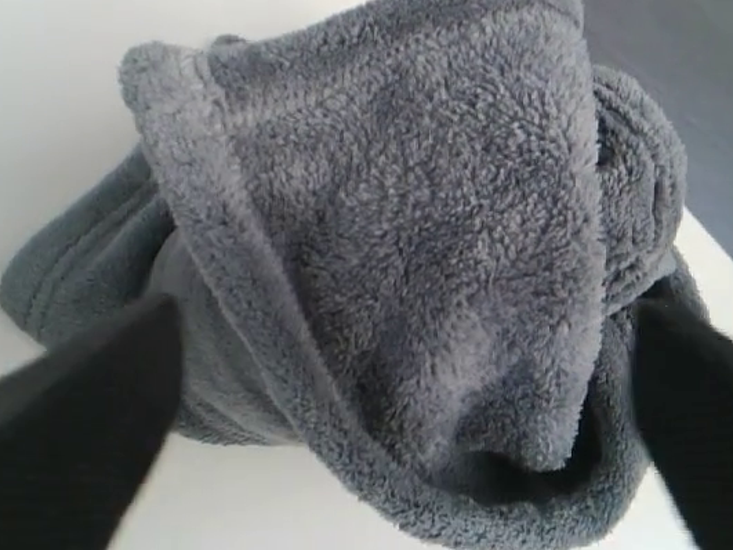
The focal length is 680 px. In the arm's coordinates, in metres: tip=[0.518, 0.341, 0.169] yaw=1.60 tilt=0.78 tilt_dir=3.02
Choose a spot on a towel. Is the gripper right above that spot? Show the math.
Towel: at (405, 212)
Going straight down, the gripper lands at: (364, 415)
Offset right in the image ~ 0.005 m
Offset up in the image ~ 0.046 m
Image right, in the arm's axes = (cos(yaw), sin(yaw)) = (cos(1.60), sin(1.60)) = (-0.029, 1.000)
Image up, in the arm's axes = (-sin(yaw), cos(yaw)) = (-1.000, -0.029)
Move = offset right * image right + offset up * image up = 0.005 * (-0.029, 1.000) + 0.046 * (-1.000, -0.029) = (-0.046, 0.004) m
Goal = tip + move = (0.518, 0.341) + (-0.046, 0.004) = (0.472, 0.345) m
Distance to move = sqrt((-0.046)**2 + 0.004**2) = 0.046 m
Lined up (within 0.02 m)? 0.046 >= 0.02, so no
